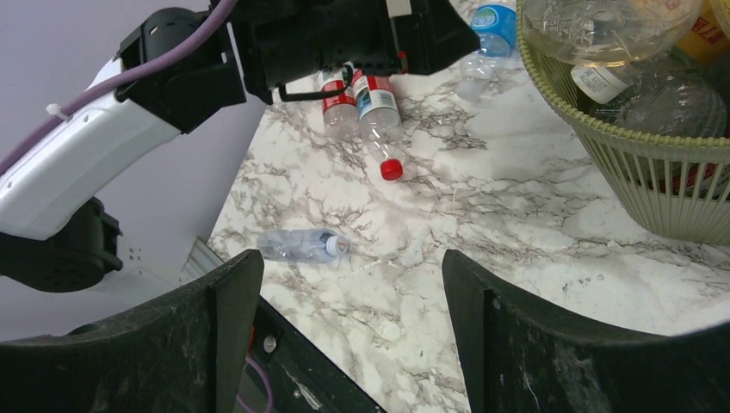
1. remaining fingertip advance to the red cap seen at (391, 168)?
30.8cm
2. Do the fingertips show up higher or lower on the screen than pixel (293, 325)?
higher
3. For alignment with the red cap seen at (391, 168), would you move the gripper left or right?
right
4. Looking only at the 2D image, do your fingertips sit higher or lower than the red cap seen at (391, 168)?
lower
